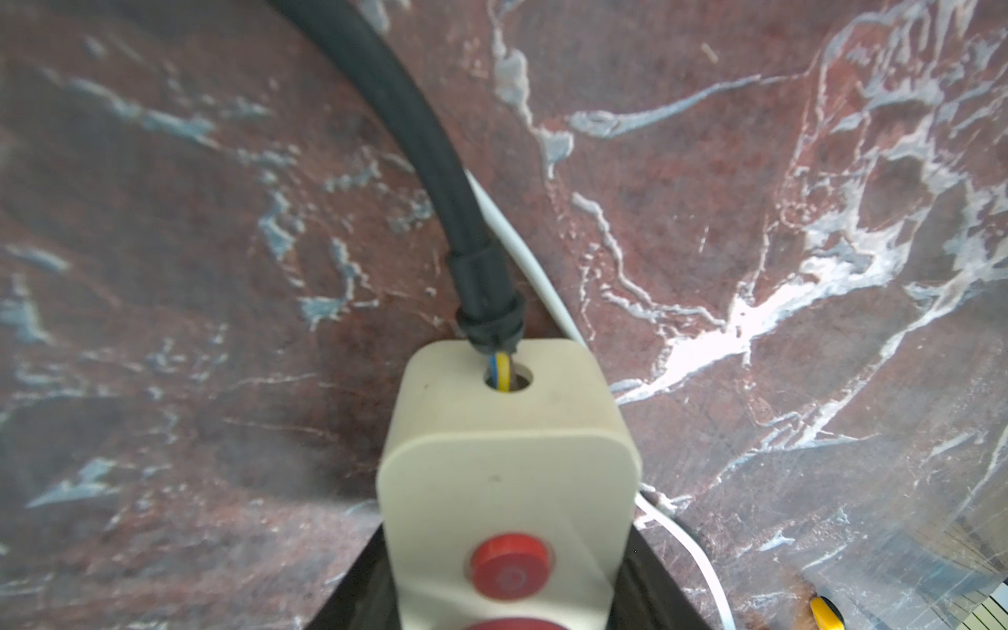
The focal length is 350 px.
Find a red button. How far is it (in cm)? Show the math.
Location: (509, 563)
Edges: (470, 567), (550, 567)
Span in pixels = 550 - 470 = 80 px
True span ~ 1.5 cm
Depth = focal length * true span / span in pixels = 350 * 1.5 / 80 = 6.6 cm
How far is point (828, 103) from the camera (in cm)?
8.6
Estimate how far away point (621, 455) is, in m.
0.061
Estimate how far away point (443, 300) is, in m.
0.078
